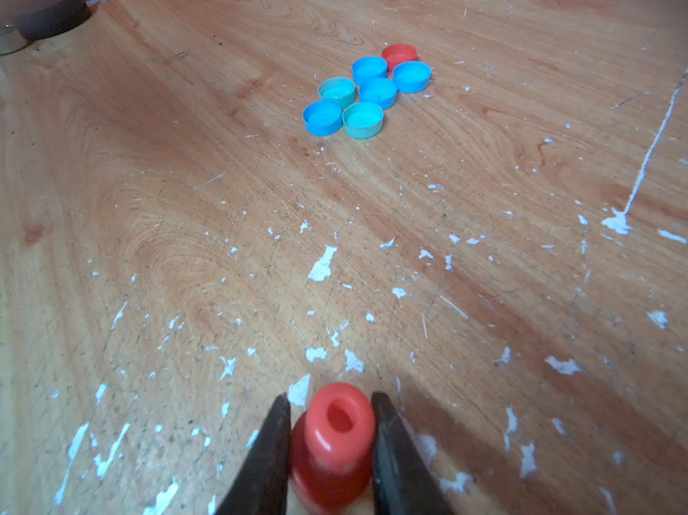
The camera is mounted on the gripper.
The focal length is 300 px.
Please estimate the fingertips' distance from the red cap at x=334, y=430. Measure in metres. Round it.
0.02 m

